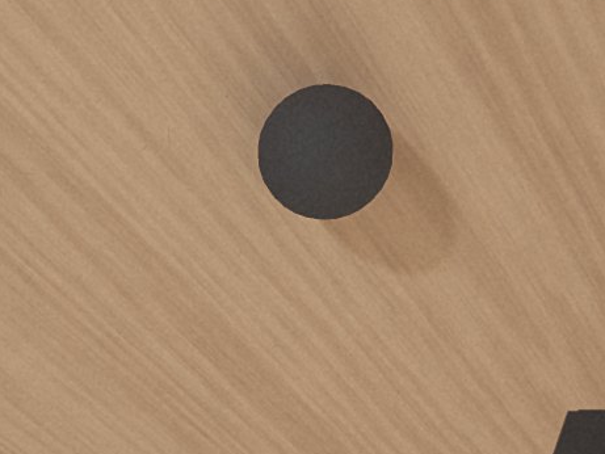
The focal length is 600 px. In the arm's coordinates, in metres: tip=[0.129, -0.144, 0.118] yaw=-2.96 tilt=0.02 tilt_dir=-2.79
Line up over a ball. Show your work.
Ball: at (324, 151)
Spot straight below the gripper: (251, 122)
Gap right in the picture ≈ 0.020 m
Gap up in the picture ≈ 0.005 m, ignoring height (the point only appears below the landing spot because of the viewpoint)
Picture right, in the arm's axes = (cos(yaw), sin(yaw)) = (cos(-2.96), sin(-2.96)) = (-0.984, -0.181)
Picture up, in the arm's axes = (-sin(yaw), cos(yaw)) = (0.181, -0.984)
Move = gap right * picture right + gap up * picture up = 0.020 * (-0.984, -0.181) + 0.005 * (0.181, -0.984) = (-0.019, -0.009) m
New position = tip + move = (0.129, -0.144) + (-0.019, -0.009) = (0.110, -0.153) m
Length of the move = sqrt((-0.019)^2 + (-0.009)^2) = 0.021 m
Lined up before the move (within 0.02 m)? 0.021 >= 0.02, so no
